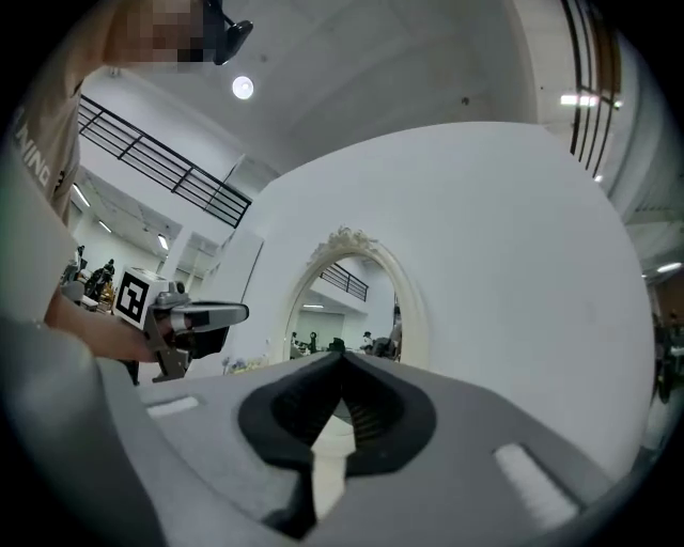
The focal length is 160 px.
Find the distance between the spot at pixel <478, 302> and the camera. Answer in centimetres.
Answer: 29.7
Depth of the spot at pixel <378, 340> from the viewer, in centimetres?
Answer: 41.8
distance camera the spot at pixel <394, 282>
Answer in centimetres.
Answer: 40.8
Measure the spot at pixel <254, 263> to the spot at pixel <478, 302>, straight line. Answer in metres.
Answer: 1.445
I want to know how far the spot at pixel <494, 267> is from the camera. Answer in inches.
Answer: 11.8
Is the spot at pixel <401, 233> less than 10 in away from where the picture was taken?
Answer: no
